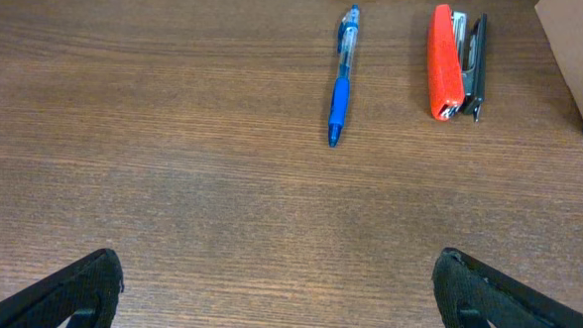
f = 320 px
Input: Is the blue pen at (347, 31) sitting left or right of the fingertips?
Output: In this image, the blue pen sits on the gripper's right.
Input: Determine if the end effector, advanced 2 inches along its pointing direction, would still be short of the orange stapler.
Output: Yes
Input: To line the hand up with the orange stapler, how far left or right, and how far up or down?
Output: Aligning the claw with the orange stapler in the gripper's frame takes 4.9 inches to the right and 0.9 inches up.
Input: Distance the end effector must still advance to come level with the blue pen?
Output: The gripper's remaining advance to be level with the blue pen is 8.4 inches.
